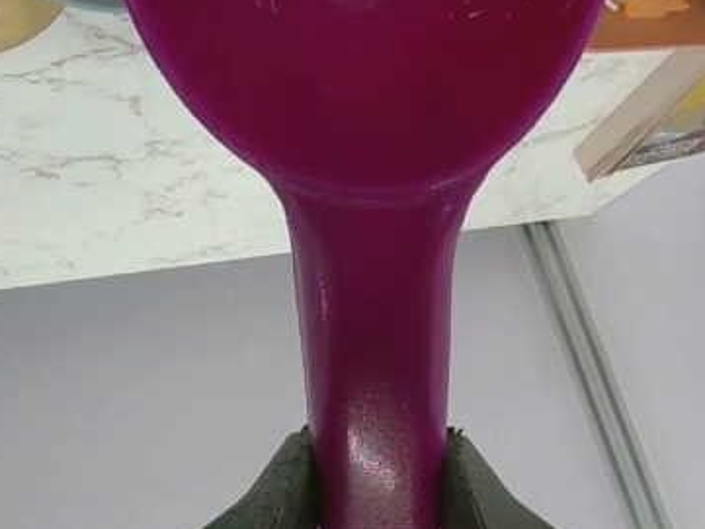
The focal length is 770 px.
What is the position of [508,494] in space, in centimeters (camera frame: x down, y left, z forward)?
(3.2, -2.2, 10.3)

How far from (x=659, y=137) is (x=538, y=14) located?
484mm

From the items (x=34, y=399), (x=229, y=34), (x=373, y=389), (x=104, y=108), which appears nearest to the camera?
(x=229, y=34)

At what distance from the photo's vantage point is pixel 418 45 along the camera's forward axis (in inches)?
3.67

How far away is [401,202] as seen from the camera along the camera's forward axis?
101 millimetres

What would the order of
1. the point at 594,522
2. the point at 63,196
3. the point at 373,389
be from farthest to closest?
the point at 594,522
the point at 63,196
the point at 373,389

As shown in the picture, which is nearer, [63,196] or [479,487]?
[479,487]

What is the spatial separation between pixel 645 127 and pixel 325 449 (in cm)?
45.4

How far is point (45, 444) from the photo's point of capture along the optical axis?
0.531 metres

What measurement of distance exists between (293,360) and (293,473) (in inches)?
20.69

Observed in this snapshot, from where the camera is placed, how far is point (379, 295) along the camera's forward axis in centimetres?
10.9

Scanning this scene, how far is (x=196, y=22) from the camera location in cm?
9.2

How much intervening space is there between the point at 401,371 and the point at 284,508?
2.8 cm

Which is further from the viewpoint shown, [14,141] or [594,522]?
[594,522]

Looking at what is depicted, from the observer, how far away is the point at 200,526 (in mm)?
553

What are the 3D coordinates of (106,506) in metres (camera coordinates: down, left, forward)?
(0.171, 0.173, 0.531)

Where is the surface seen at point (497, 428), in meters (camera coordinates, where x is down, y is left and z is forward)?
(0.154, -0.136, 0.701)

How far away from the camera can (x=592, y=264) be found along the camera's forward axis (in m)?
0.778

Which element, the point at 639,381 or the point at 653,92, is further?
the point at 639,381

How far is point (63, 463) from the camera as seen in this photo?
1.741 ft

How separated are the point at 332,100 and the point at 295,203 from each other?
0.050ft

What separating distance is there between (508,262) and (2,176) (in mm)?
528

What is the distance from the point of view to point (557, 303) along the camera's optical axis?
0.788 m
